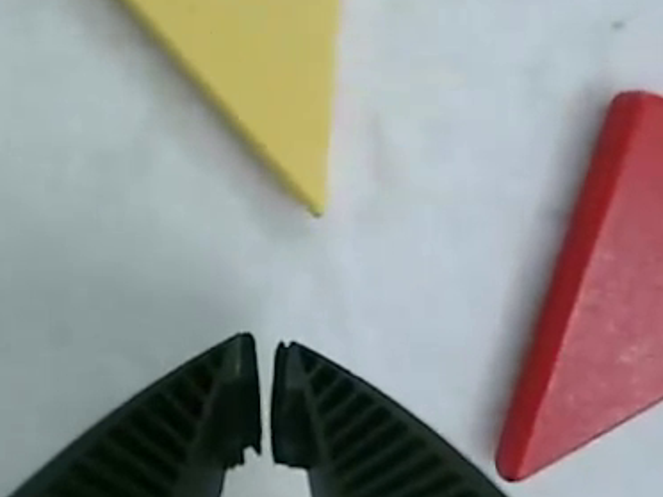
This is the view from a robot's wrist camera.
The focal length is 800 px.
Operator: please estimate depth for the spot at (166, 337)
Report lengths in centimetres.
Robot: 14 centimetres.
Operator: Camera-to-spot at (278, 344) range in centimetres?
Robot: 13 centimetres, roughly.
Operator: Which of the two, the spot at (287, 373) or the spot at (524, 294), is further from the camera?
Robot: Farther: the spot at (524, 294)
Operator: How far back from the lens is the spot at (637, 300) in centimetres?
Robot: It's roughly 14 centimetres from the lens.
Operator: I want to know how far the spot at (633, 180) is from the camera. Report lengths in centimetres.
Robot: Estimated at 14 centimetres.
